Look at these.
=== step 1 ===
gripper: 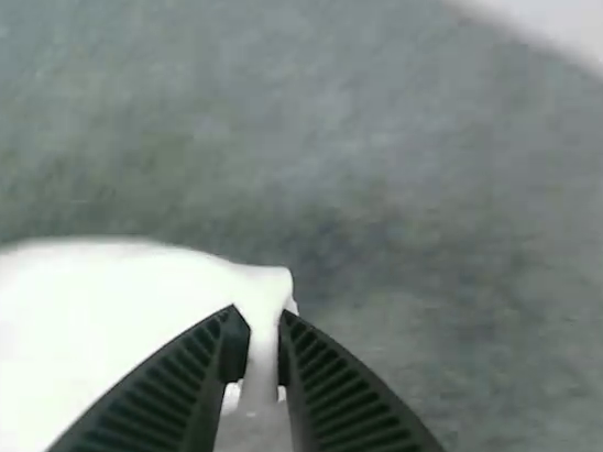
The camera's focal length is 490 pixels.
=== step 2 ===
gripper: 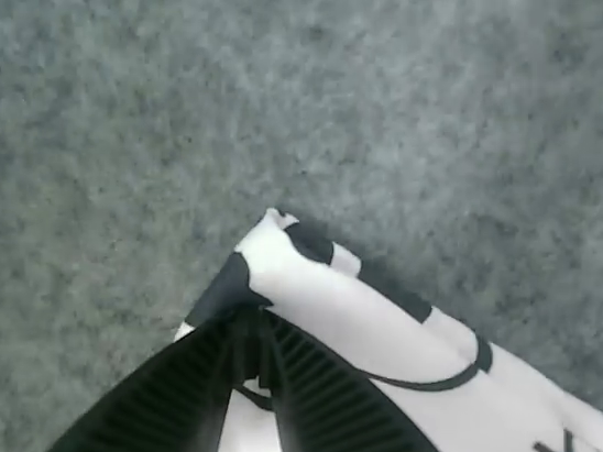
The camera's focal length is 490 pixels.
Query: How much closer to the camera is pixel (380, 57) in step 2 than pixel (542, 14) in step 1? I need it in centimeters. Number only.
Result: 21.8
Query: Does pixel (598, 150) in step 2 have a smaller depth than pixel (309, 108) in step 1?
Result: yep
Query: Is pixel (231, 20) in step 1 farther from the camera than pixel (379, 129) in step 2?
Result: yep
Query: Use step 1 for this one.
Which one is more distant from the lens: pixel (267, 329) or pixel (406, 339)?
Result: pixel (406, 339)
